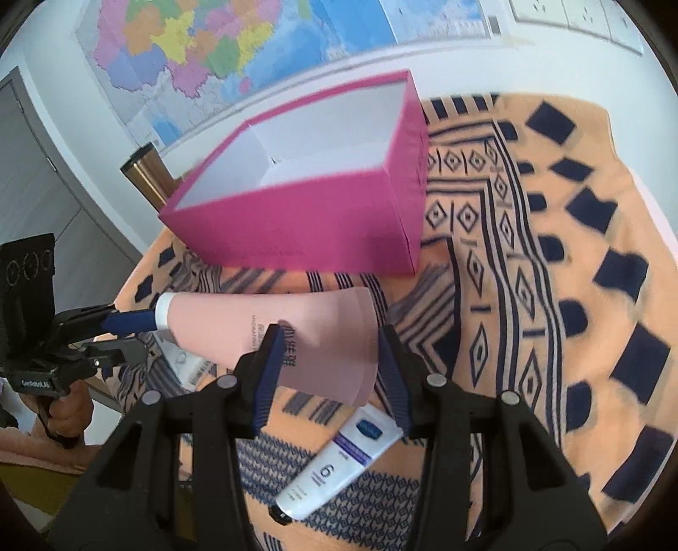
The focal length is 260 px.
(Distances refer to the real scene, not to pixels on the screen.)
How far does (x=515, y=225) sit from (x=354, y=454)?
0.22 meters

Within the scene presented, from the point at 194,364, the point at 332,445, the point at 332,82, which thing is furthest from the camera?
the point at 332,82

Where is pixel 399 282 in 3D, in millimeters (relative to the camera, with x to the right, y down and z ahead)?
(58, 12, 207)

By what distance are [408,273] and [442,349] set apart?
7.0cm

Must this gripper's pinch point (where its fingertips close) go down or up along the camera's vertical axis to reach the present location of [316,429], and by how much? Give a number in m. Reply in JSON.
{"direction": "down", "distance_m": 0.076}

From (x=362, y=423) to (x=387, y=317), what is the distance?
82 millimetres

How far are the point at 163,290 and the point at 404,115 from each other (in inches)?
15.67

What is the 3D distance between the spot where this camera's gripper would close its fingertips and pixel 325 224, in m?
0.09

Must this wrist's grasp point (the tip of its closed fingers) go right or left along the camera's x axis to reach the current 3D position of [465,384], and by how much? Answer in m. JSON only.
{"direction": "right", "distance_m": 0.083}

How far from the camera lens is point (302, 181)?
0.518 feet

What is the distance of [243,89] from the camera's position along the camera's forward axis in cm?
37.4

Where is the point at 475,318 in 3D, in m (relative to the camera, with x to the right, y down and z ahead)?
(0.102, 0.036, 0.158)

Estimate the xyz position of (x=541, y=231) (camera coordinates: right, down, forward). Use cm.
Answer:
(18.7, -3.1, 17.1)

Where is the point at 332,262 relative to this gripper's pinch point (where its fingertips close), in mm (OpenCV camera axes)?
(2, -40, 100)

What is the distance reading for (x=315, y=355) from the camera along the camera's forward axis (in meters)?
0.11

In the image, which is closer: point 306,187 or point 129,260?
point 306,187

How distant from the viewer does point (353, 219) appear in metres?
0.17

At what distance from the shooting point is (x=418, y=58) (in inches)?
9.94

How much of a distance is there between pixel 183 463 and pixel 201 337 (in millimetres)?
144

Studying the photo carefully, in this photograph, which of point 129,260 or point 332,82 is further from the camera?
point 129,260

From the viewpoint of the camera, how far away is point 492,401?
0.202ft

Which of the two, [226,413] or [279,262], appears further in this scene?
[279,262]

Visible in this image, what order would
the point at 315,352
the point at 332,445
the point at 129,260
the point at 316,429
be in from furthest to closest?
the point at 129,260, the point at 316,429, the point at 332,445, the point at 315,352

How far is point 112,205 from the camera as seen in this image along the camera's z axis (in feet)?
3.46

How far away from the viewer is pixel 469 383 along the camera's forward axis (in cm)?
13.2

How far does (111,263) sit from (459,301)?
159.5 cm

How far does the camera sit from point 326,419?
15.8 cm
